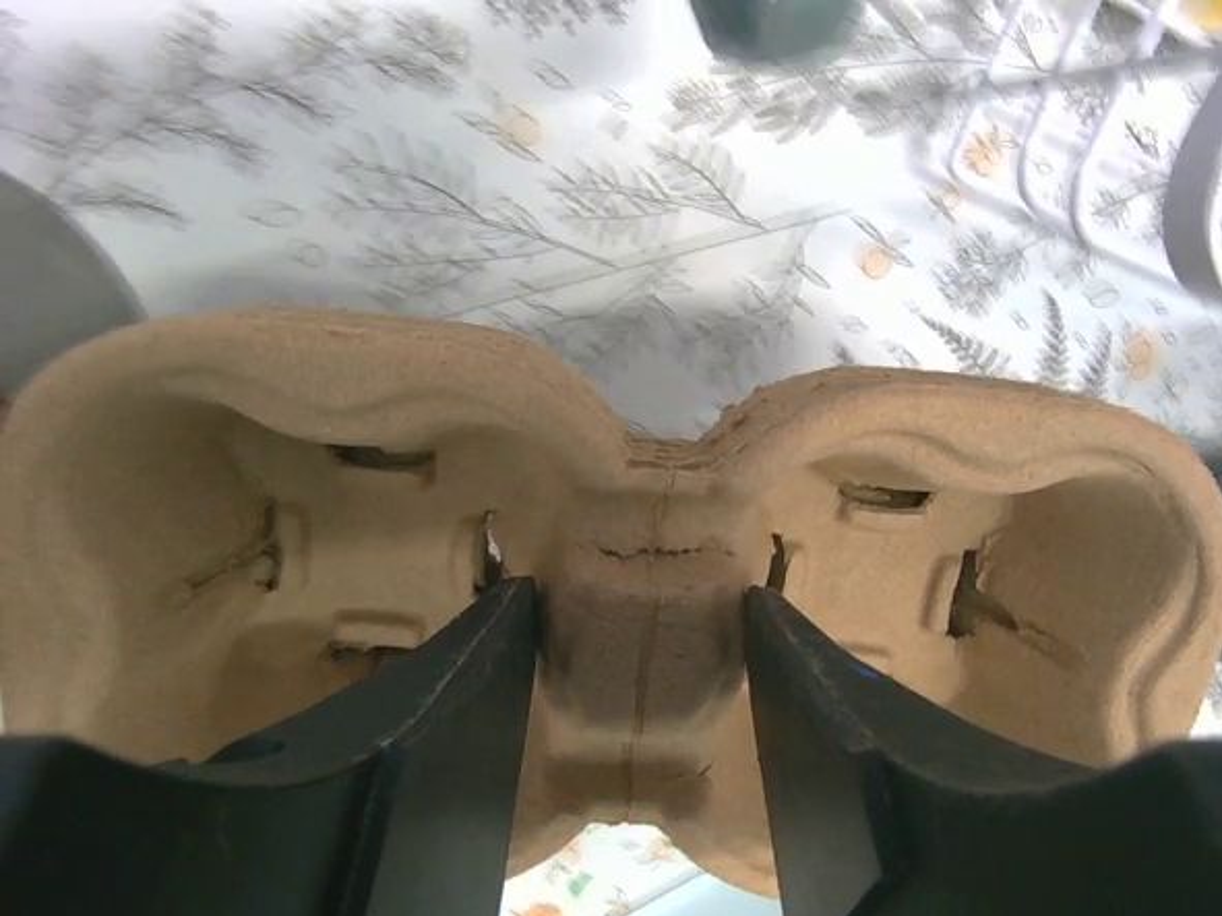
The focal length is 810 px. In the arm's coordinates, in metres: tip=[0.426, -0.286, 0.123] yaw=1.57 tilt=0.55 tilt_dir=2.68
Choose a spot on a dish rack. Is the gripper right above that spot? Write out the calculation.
Dish rack: pixel (1146, 139)
Going straight down, the gripper lands at: (638, 601)
Error right in the image ≈ 0.180 m
Error up in the image ≈ 0.082 m
Image right, in the arm's axes = (cos(yaw), sin(yaw)) = (cos(1.57), sin(1.57)) = (0.001, 1.000)
Image up, in the arm's axes = (-sin(yaw), cos(yaw)) = (-1.000, 0.001)
Move = error right × image right + error up × image up = 0.180 × (0.001, 1.000) + 0.082 × (-1.000, 0.001) = (-0.082, 0.180) m
Target = tip + move = (0.426, -0.286) + (-0.082, 0.180) = (0.344, -0.106) m
Length of the move = √((-0.082)² + 0.180²) = 0.198 m
Lined up (within 0.02 m)? 0.198 ≥ 0.02, so no
